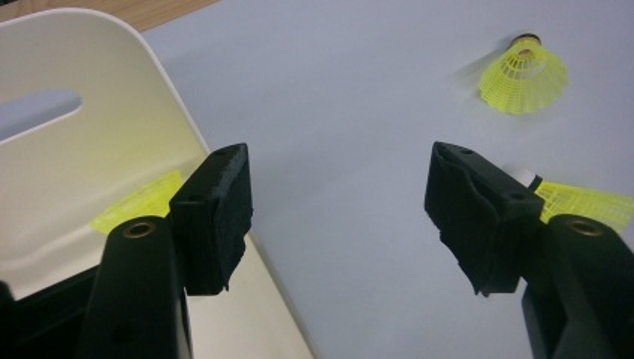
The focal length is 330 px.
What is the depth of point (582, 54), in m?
0.337
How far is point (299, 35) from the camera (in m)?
0.310
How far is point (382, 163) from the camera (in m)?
0.285
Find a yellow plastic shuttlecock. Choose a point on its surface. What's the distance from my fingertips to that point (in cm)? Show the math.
Where the fingertips would meet: pixel (331, 165), depth ≈ 10.8 cm
Yellow plastic shuttlecock: pixel (525, 78), depth ≈ 30.2 cm
Ahead = object depth - fingertip depth = 30.2 - 10.8 = 19.4 cm
Right of the fingertips ≈ 19.1 cm
Down from the fingertips ≈ -9.0 cm
Distance = √(ahead² + right² + down²) = √(19.4² + 19.1² + (-9.0)²) = 28.7 cm
